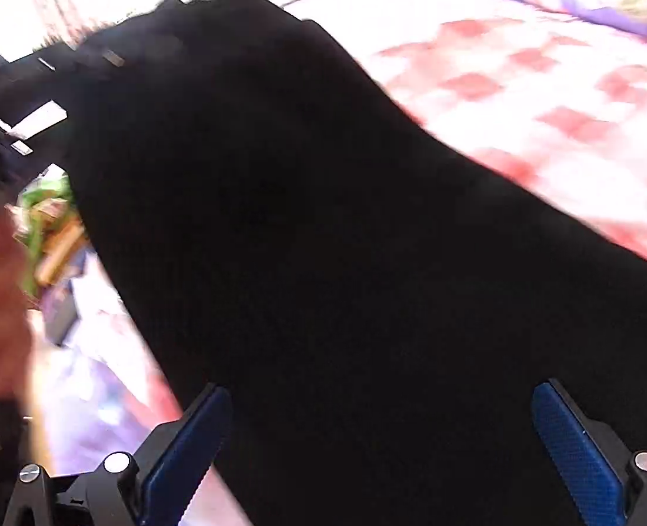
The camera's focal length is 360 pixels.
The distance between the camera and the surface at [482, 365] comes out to 0.13 m.
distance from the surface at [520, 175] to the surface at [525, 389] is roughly 0.15 m
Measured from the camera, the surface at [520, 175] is 0.21 m away.
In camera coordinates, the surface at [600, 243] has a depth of 0.14 m.
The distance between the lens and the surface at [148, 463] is 0.07 m.
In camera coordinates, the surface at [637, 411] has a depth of 0.10 m.
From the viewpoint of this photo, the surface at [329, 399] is 0.14 m away.
